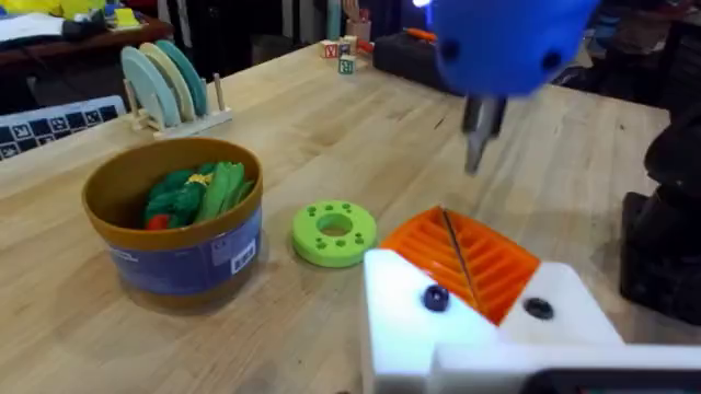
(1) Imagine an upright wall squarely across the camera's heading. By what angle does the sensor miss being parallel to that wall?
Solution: 36 deg
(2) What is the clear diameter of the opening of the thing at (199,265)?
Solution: 135 millimeters
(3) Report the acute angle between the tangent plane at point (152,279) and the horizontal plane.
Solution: 84 deg
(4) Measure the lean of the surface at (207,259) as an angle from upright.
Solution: 3 deg
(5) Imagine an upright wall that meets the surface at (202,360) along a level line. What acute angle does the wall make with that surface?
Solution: 90 deg
